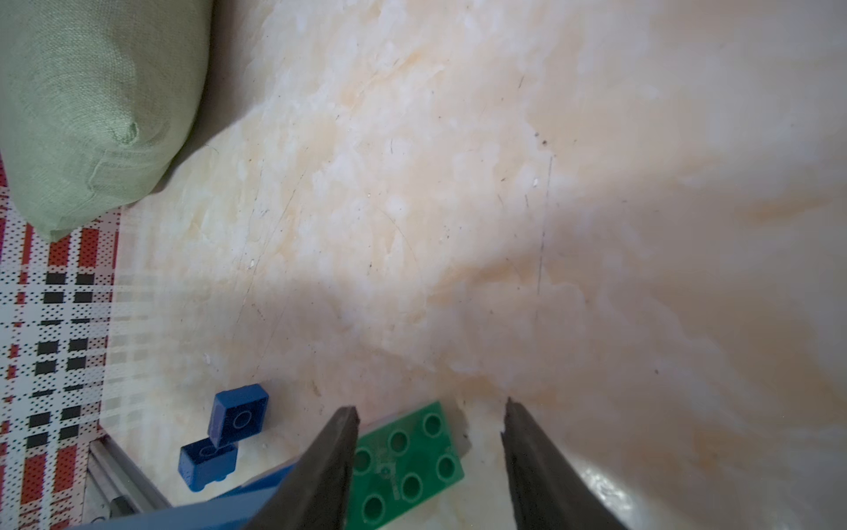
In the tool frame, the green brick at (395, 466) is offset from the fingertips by 0.6 inches left, 1.7 inches down and 0.6 inches forward.
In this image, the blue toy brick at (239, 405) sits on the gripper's left.
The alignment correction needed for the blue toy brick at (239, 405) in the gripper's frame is 5.6 inches left and 4.1 inches down.
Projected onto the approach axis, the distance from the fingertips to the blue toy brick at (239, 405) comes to 3.6 inches.
